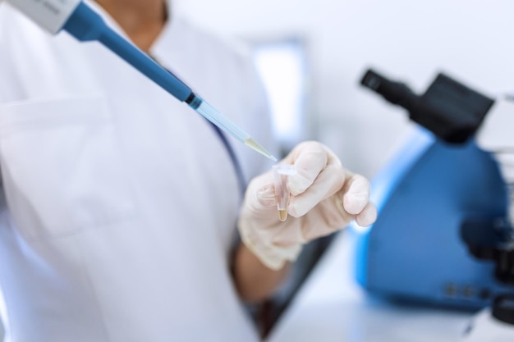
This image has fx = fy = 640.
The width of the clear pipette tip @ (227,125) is 0.8 centimeters.
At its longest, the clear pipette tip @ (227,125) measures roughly 7.3 centimeters.
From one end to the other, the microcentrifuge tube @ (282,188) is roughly 3.8 centimeters.
